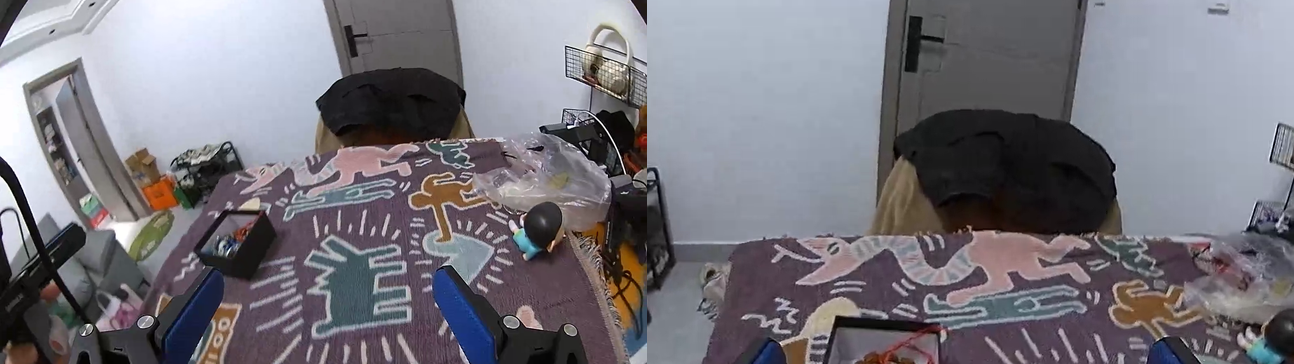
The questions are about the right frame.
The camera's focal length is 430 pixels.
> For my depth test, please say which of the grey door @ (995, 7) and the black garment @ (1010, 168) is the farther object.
grey door
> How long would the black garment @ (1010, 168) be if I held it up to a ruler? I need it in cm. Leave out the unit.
49.2
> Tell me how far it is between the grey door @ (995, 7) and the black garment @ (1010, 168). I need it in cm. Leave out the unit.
113.6
